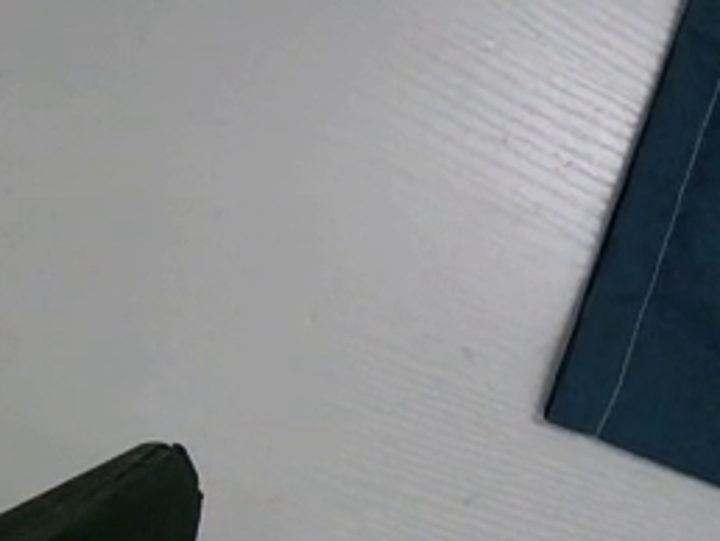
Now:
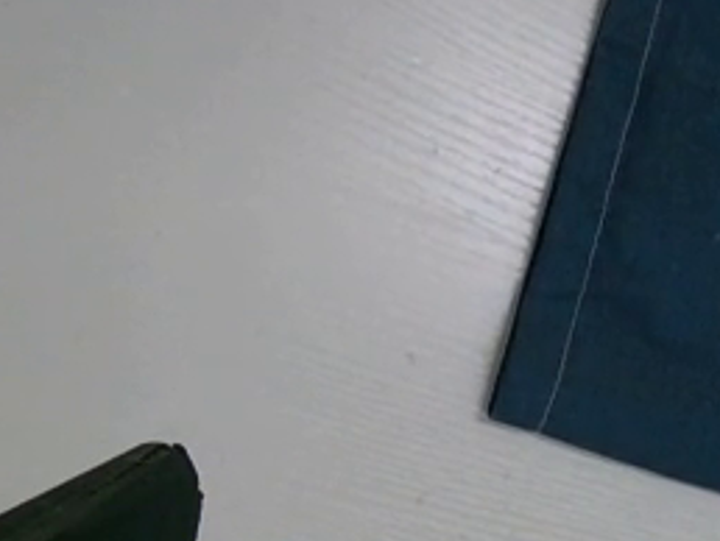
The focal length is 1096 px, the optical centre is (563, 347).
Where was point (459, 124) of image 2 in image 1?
[531, 112]
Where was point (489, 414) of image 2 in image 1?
[546, 416]
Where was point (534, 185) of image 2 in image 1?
[605, 180]
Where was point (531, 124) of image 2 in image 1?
[606, 115]
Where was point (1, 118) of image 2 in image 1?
[61, 87]
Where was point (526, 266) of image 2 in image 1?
[592, 264]
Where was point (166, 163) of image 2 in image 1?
[227, 140]
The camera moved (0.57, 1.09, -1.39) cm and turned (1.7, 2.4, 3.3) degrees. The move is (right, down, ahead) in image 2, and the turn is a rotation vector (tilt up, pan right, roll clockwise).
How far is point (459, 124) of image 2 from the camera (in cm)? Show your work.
Same point in image 1: (531, 112)
Lens distortion: small
Without the rotation = (531, 112) rotated by (-1.7, -2.4, -3.3) degrees = (473, 149)
Disparity in y = 149 - 124 = 25 px
Pixels from centre = 149 - 347 = -198 px
Depth = (focal length × move down - pixels from centre × move ahead) / disparity = (1096 × 1.09 - (-198) × (-1.39)) / 25 = (1194.64 - 275.22) / 25 = 919.42 / 25 = 36.8 cm
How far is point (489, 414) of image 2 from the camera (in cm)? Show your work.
Same point in image 1: (546, 416)
Lens distortion: small
Without the rotation = (546, 416) rotated by (-1.7, -2.4, -3.3) degrees = (505, 451)
Disparity in y = 451 - 414 = 37 px
Pixels from centre = 451 - 347 = 104 px
Depth = (focal length × move down - pixels from centre × move ahead) / disparity = (1096 × 1.09 - 104 × (-1.39)) / 37 = (1194.64 - (-144.56)) / 37 = 1339.2 / 37 = 36.2 cm
